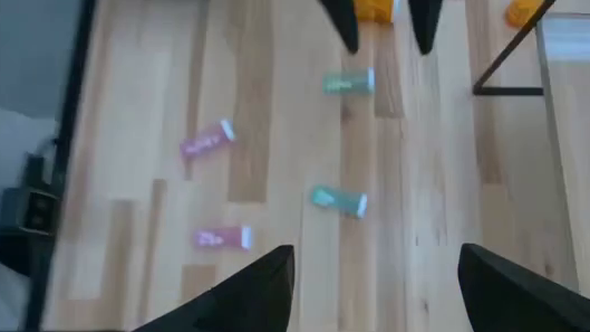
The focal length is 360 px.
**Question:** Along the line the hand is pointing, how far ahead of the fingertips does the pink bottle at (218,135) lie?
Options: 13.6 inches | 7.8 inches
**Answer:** 13.6 inches

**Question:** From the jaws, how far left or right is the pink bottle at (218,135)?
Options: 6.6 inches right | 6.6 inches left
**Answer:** 6.6 inches left

